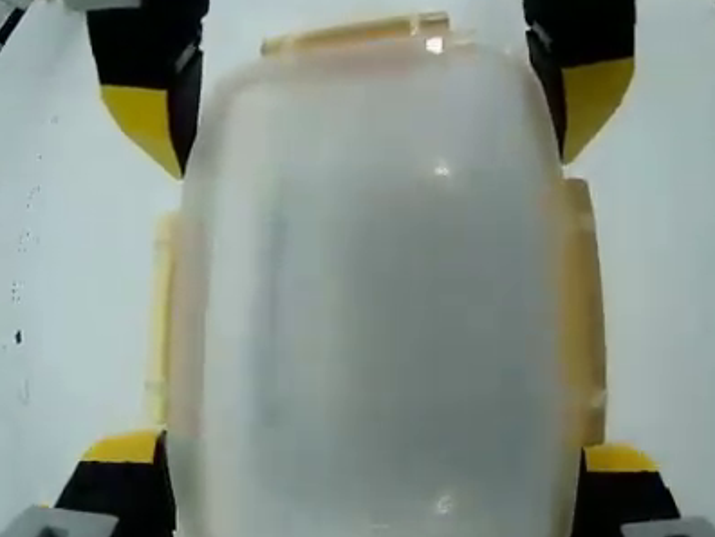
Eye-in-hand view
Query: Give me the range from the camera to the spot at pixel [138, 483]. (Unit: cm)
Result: approx. 6.5 cm
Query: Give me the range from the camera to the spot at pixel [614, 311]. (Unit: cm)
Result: approx. 13.3 cm
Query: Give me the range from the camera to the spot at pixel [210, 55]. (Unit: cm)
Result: approx. 22.2 cm
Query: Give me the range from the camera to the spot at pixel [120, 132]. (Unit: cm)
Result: approx. 22.9 cm
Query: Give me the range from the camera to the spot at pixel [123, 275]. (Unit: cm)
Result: approx. 19.9 cm
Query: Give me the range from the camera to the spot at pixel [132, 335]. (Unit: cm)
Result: approx. 18.8 cm
